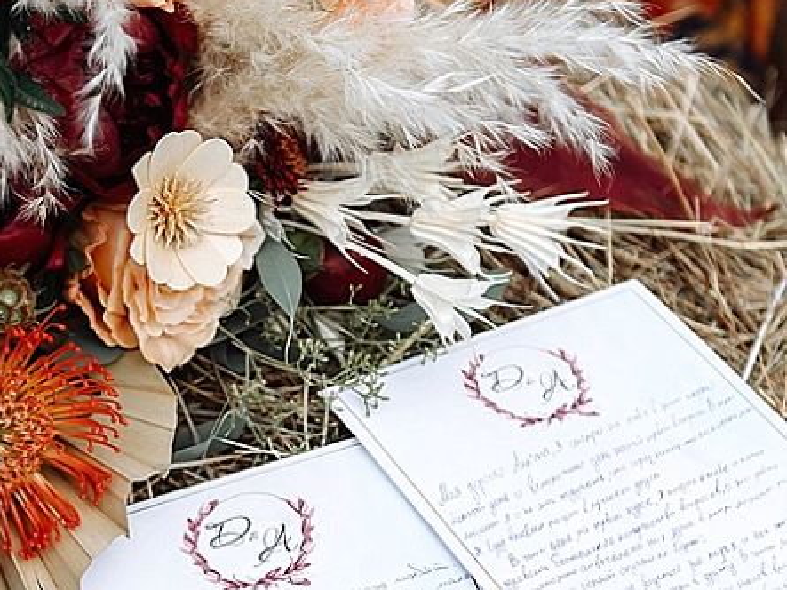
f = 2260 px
- the orange pincushion protea camera range: 0.78 metres.
- the fluffy beige plume near (405,63) depth value: 0.82 metres.
- the dark red flower near (118,112) z distance from camera: 0.80 metres.
- the point at (517,542) camera range: 0.84 metres.
- the point at (178,57) camera range: 0.81 metres.
- the point at (208,79) depth estimate: 0.82 metres.
